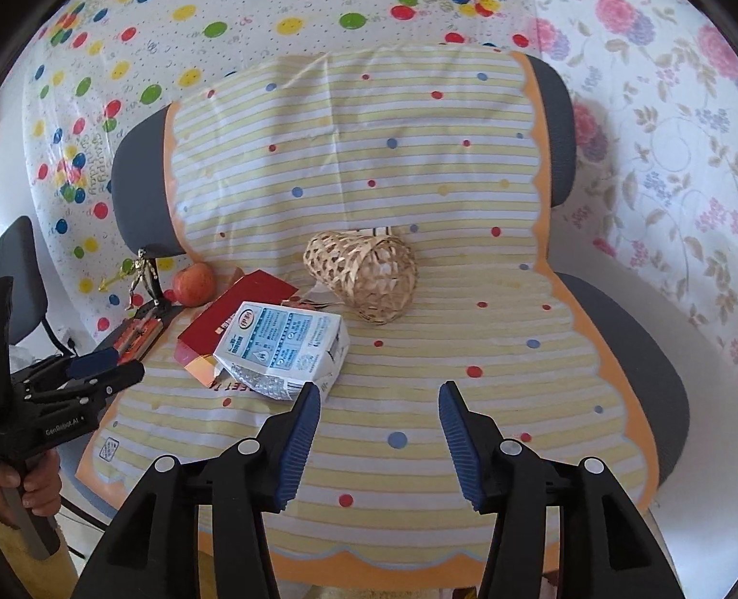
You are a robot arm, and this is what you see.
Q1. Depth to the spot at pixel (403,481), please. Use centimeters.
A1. I'd estimate 17.5 centimeters.

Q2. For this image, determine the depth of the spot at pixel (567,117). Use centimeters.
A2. It's 30.3 centimeters away.

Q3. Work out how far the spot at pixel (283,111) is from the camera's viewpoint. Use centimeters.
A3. That's 32.0 centimeters.

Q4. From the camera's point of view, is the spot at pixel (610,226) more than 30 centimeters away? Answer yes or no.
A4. Yes

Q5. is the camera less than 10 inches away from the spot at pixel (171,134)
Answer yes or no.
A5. No

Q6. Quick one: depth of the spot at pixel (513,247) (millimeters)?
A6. 398 millimeters, roughly.

